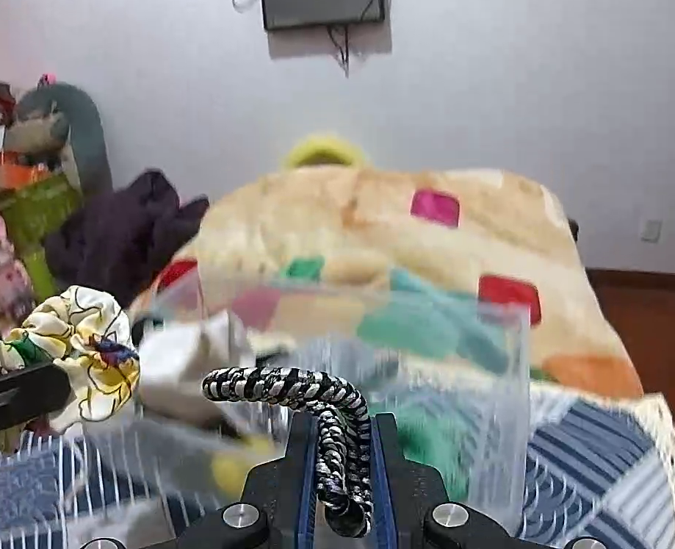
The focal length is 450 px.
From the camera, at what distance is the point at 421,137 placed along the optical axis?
1491mm

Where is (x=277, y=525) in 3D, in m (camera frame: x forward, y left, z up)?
(0.071, 0.011, -0.044)

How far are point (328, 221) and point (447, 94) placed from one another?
2.972ft

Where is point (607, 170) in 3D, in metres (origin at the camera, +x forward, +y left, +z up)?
(1.409, -0.972, 0.398)

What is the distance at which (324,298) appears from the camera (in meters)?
0.33

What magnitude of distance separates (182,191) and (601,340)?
160.6 centimetres

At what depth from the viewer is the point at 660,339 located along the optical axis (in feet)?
4.18

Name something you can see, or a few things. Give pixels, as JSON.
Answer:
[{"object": "bin", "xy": [505, 420]}]

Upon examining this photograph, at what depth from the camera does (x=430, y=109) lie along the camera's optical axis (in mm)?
1441

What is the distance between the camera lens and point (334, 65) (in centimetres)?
141.8

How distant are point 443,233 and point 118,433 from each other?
57.6 centimetres

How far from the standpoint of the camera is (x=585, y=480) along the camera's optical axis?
0.22 m

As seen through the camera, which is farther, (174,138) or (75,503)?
(174,138)

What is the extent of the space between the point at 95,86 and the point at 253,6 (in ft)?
2.39

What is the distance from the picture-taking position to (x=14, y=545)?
19.2 centimetres

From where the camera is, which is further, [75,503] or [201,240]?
[201,240]

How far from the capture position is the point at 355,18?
1.27 m
